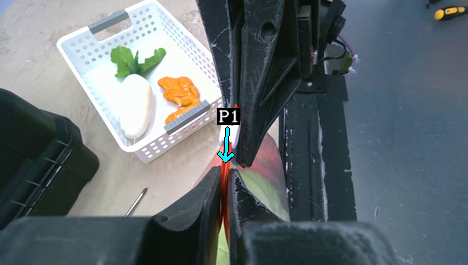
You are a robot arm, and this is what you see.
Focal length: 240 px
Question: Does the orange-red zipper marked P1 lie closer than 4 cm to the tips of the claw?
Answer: Yes

